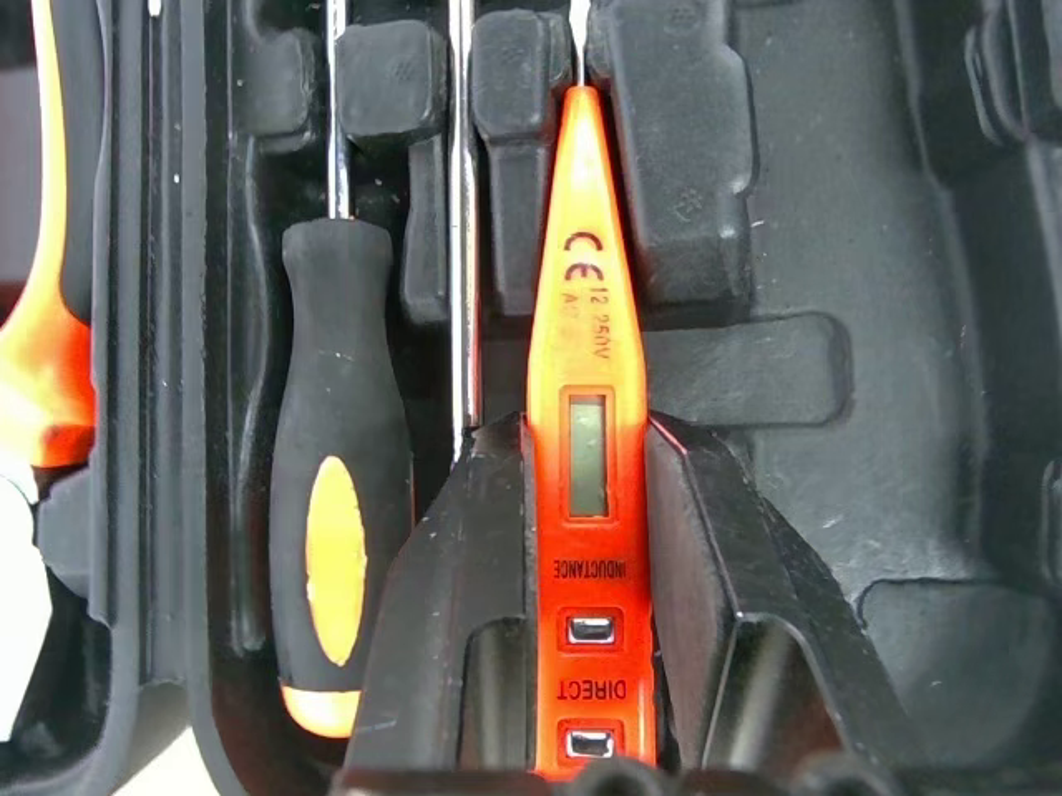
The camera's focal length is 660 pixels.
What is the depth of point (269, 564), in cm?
10.7
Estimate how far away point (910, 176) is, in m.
0.112
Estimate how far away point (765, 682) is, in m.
0.061
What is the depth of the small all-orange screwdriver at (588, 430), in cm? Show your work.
Actual span ≈ 1.6 cm
Opposite edges: (528, 432), (644, 430)
Span in the image = sqrt((644 - 528)^2 + (432 - 430)^2) = 116 px
Distance = focal length * actual span / span in the image = 660 * 1.6 / 116 = 9.1 cm
